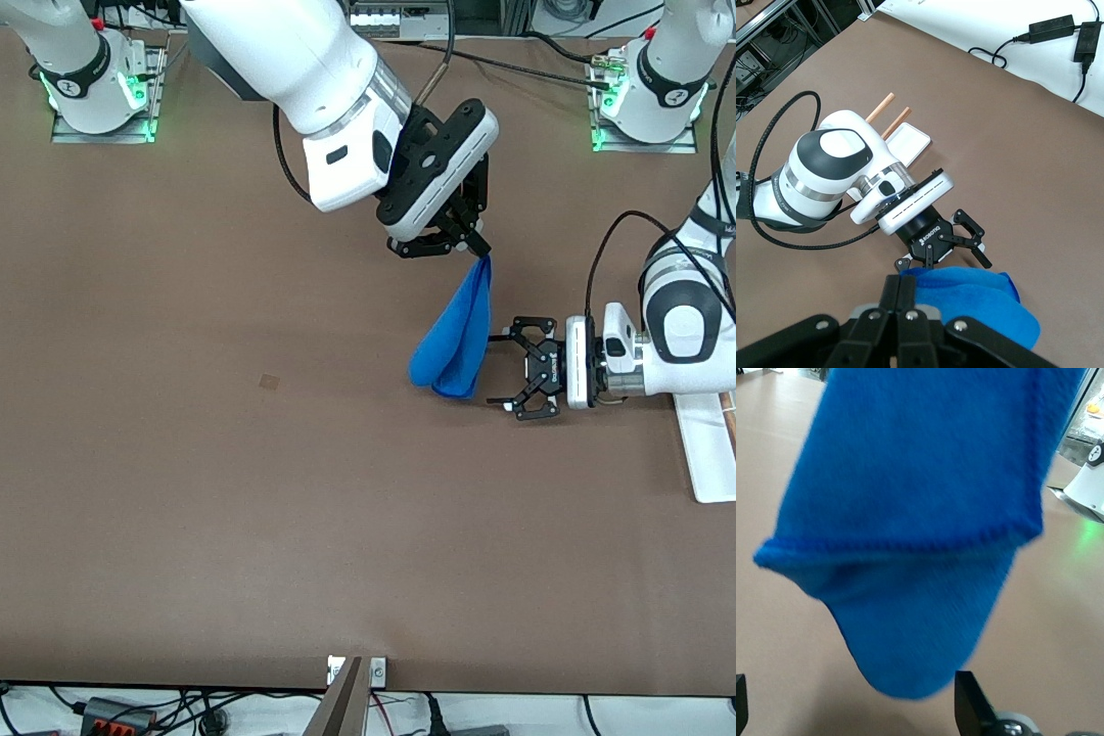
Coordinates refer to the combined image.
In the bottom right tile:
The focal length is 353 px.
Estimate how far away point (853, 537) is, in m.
0.143
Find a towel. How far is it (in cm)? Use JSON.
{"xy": [927, 506], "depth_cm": 13.3}
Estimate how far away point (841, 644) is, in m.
0.300
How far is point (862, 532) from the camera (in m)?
0.142
